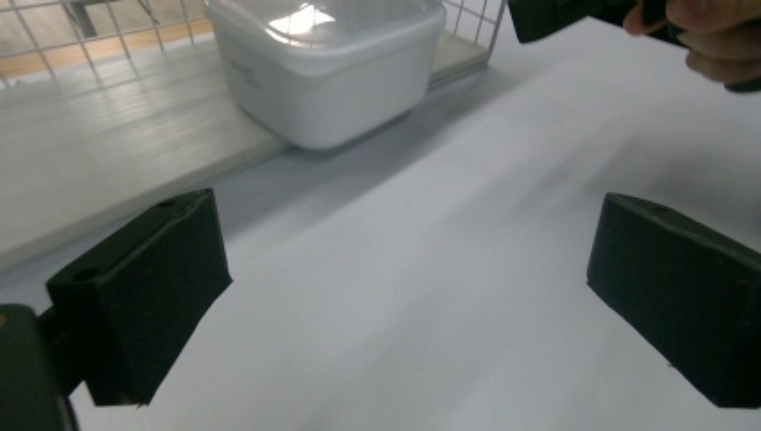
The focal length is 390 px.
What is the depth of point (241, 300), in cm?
17.9
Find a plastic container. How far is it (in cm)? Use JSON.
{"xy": [329, 58], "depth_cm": 18.8}
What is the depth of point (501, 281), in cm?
20.1
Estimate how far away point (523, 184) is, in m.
0.256
